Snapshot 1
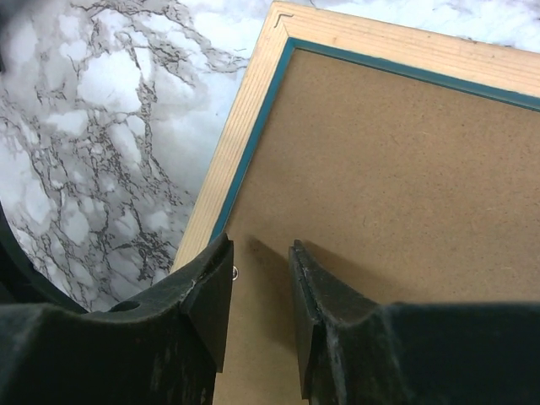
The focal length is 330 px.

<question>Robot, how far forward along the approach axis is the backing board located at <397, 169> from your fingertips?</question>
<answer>0.7 inches</answer>
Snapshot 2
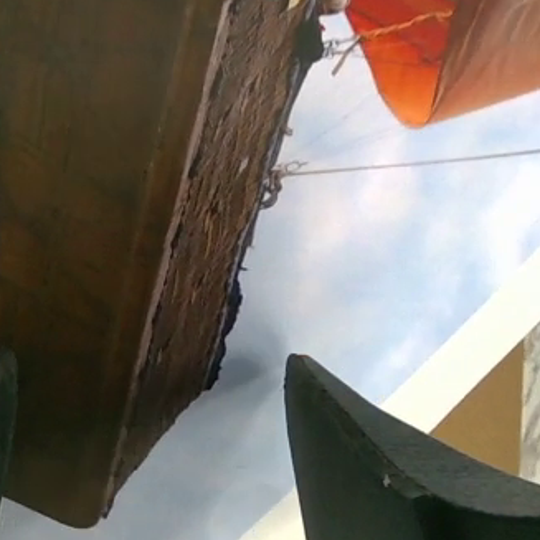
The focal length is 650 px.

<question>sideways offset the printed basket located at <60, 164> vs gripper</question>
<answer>left by 0.6 inches</answer>
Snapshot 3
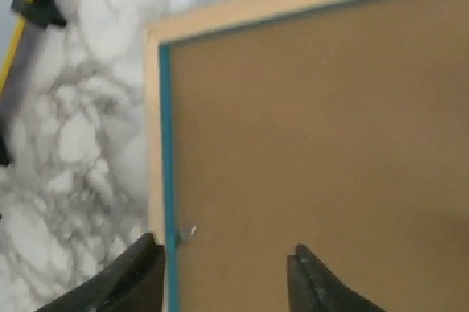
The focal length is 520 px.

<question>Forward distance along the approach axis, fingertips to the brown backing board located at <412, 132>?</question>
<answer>3.2 inches</answer>
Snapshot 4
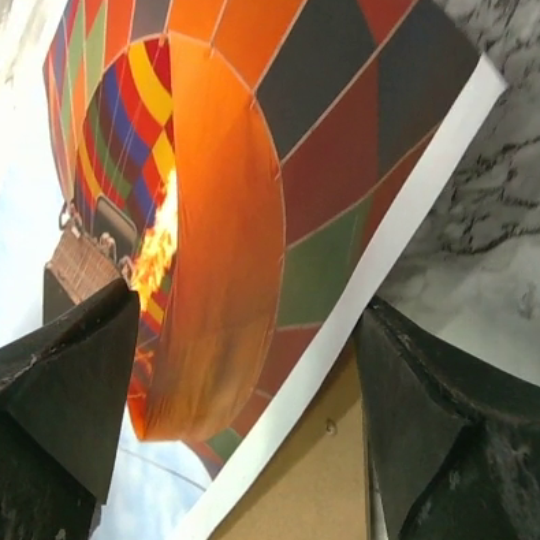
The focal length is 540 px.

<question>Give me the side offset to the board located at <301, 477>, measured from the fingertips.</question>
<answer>right by 0.8 inches</answer>
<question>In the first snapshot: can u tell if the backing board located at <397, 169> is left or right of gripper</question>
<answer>right</answer>
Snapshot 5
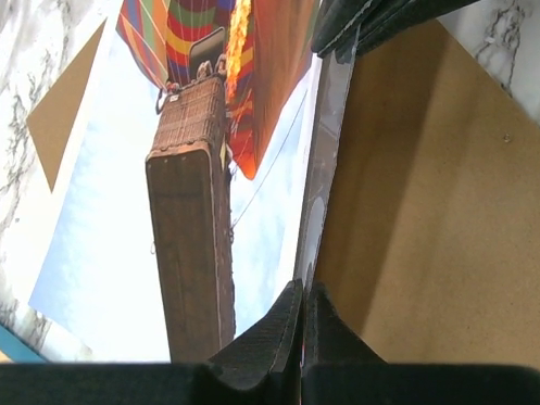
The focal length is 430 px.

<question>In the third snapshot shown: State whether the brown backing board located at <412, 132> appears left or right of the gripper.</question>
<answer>right</answer>
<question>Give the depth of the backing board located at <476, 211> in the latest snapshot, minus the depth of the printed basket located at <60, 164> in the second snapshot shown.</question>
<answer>3.4 inches</answer>
